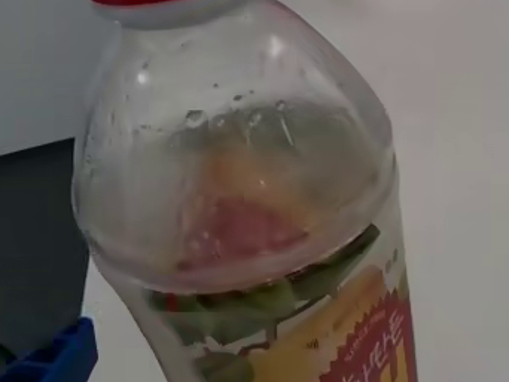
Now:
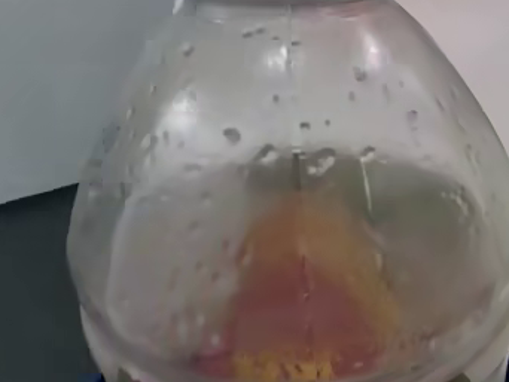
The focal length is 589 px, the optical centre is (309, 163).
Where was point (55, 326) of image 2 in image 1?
[15, 292]
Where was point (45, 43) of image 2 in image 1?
[0, 5]
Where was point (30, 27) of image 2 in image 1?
out of view
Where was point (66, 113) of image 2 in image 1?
[23, 78]
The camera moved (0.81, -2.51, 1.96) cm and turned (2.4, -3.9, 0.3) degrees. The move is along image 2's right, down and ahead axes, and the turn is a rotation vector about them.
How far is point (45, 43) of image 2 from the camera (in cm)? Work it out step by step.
Same point in image 1: (0, 5)
Lens distortion: small
Corrected for the turn = (0, 5) rotated by (-2.4, 3.9, -0.3) degrees = (51, 37)
Parallax in x = 51 - 45 = 6 px, too small to triangulate
Estimated depth ~ 166.4 cm
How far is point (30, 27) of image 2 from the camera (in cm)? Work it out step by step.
Same point in image 1: out of view, so can't triangulate
Estimated depth ~ 163.0 cm
